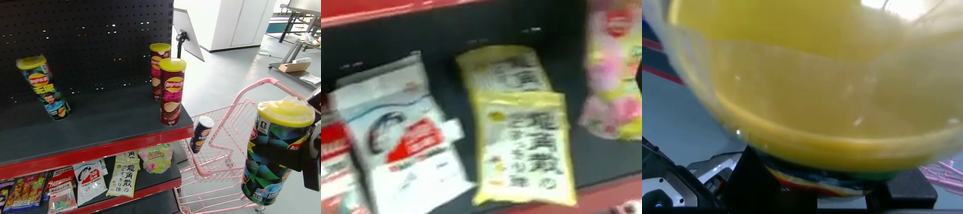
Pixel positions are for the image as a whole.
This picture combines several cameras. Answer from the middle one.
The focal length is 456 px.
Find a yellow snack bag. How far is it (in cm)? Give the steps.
Location: (523, 141)
Edge pixels: (478, 148), (569, 148)
Size in the image = 569 - 478 = 91 px
Physical size ≈ 12.7 cm
Distance from the camera = focal length · physical size / size in the image = 456 · 12.7 / 91 = 63.6 cm
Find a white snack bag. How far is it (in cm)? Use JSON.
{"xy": [398, 141], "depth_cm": 62.2}
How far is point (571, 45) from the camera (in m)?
0.803
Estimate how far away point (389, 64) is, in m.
0.715
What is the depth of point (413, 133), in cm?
62.9
